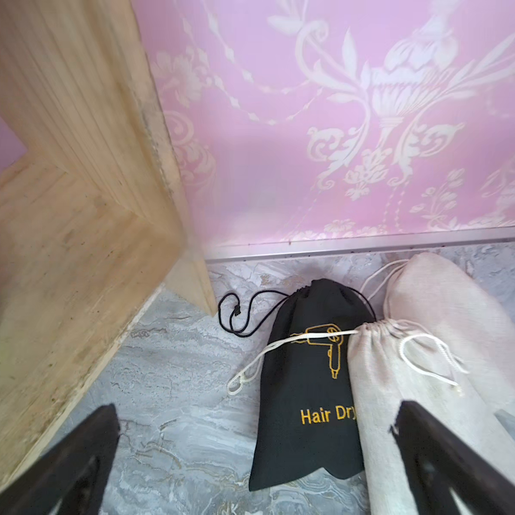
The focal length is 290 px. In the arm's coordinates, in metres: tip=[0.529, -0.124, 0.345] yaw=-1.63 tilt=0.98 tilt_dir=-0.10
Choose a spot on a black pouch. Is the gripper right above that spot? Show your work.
Black pouch: at (309, 433)
Where the gripper would land: (243, 423)
Offset right in the picture ~ 0.072 m
Offset up in the picture ~ -0.009 m
Picture right, in the arm's axes = (cos(yaw), sin(yaw)) = (cos(-1.63), sin(-1.63)) = (-0.059, -0.998)
Picture up, in the arm's axes = (-sin(yaw), cos(yaw)) = (0.998, -0.059)
Move = offset right * picture right + offset up * picture up = 0.072 * (-0.059, -0.998) + (-0.009) * (0.998, -0.059) = (-0.013, -0.071) m
Target = tip + move = (0.529, -0.124) + (-0.013, -0.071) = (0.516, -0.195) m
Length of the move = sqrt((-0.013)**2 + (-0.071)**2) = 0.072 m
Lined up (within 0.02 m)? 0.072 >= 0.02, so no
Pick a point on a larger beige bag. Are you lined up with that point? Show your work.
Larger beige bag: at (431, 295)
Where the gripper would land: (243, 423)
Offset right in the picture ~ 0.259 m
Offset up in the picture ~ 0.147 m
Picture right, in the arm's axes = (cos(yaw), sin(yaw)) = (cos(-1.63), sin(-1.63)) = (-0.059, -0.998)
Picture up, in the arm's axes = (-sin(yaw), cos(yaw)) = (0.998, -0.059)
Move = offset right * picture right + offset up * picture up = 0.259 * (-0.059, -0.998) + 0.147 * (0.998, -0.059) = (0.131, -0.267) m
Target = tip + move = (0.529, -0.124) + (0.131, -0.267) = (0.660, -0.391) m
Length of the move = sqrt(0.131**2 + (-0.267)**2) = 0.297 m
Lined up (within 0.02 m)? 0.297 >= 0.02, so no
